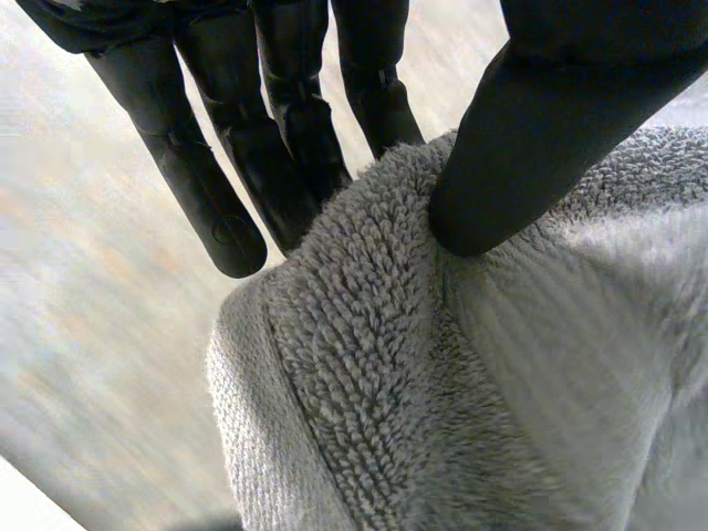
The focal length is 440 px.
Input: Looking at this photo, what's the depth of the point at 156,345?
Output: 626 millimeters
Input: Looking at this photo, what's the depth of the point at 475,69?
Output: 777 millimeters
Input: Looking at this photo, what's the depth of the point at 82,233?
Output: 601 millimeters
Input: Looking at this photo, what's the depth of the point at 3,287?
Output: 575 millimeters
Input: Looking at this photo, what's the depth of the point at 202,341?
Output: 647 millimeters
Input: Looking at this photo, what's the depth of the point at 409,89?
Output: 742 millimeters
